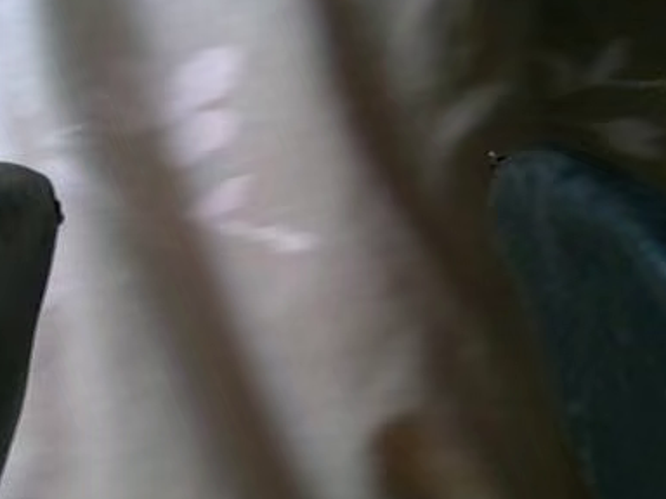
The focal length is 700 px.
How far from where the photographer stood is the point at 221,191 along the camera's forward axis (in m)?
0.168

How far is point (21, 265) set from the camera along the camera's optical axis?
0.080m

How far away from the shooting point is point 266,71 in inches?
7.00

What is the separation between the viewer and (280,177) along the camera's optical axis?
16.8 centimetres

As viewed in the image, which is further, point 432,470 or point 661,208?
point 432,470

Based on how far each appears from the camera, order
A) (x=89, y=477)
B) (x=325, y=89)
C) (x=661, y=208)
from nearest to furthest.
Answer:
1. (x=661, y=208)
2. (x=89, y=477)
3. (x=325, y=89)

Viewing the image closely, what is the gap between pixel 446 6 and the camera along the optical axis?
7.76 inches

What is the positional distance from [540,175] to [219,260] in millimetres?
91

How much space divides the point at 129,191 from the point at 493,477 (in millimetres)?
109

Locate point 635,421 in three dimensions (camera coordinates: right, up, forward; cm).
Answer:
(3.0, -1.7, 7.0)

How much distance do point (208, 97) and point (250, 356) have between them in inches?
2.70

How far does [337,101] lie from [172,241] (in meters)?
0.053

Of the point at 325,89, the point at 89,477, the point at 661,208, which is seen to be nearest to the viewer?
the point at 661,208

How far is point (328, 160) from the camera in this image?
169 mm

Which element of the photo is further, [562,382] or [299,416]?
[299,416]

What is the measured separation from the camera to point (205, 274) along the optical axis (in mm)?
161

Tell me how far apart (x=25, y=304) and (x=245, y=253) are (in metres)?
0.082

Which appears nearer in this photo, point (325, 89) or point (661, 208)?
point (661, 208)

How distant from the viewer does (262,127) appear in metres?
0.173

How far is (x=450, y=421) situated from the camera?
155 mm

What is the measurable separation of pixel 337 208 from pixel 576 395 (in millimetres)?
92

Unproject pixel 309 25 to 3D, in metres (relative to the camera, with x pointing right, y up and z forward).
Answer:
(-0.007, 0.058, 0.182)

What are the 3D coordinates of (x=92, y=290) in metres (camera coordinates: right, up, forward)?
(-0.057, -0.010, 0.161)
